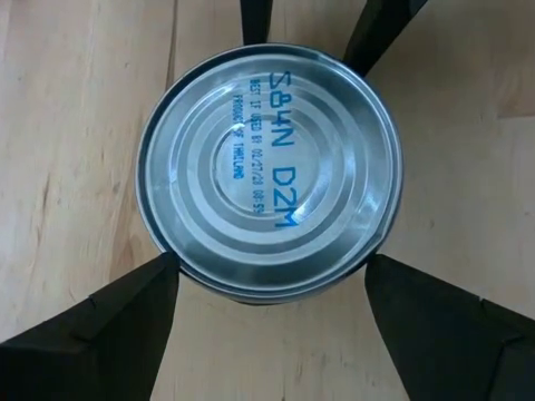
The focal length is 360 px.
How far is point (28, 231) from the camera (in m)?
0.143
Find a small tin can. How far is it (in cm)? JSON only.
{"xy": [269, 163], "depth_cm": 9.7}
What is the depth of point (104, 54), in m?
0.153
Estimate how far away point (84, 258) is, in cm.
13.8
